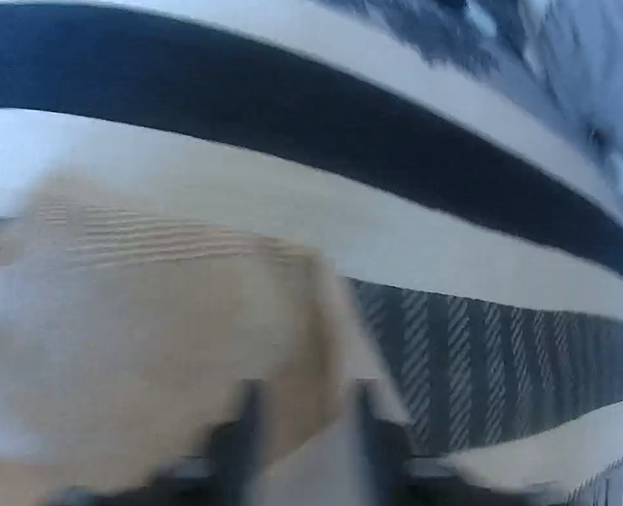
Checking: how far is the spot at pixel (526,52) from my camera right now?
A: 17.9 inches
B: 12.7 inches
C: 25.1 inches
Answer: A: 17.9 inches
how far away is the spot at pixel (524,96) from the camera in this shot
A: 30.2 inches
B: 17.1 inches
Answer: B: 17.1 inches
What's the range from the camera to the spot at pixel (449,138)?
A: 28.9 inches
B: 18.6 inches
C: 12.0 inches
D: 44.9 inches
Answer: C: 12.0 inches
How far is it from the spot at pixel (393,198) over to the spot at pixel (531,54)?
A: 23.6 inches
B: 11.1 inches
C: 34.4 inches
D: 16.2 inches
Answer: D: 16.2 inches
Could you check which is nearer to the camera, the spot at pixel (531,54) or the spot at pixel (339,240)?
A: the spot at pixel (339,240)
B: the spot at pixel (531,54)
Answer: A: the spot at pixel (339,240)
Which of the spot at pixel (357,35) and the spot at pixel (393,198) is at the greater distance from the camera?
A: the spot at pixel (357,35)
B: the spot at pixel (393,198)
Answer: A: the spot at pixel (357,35)
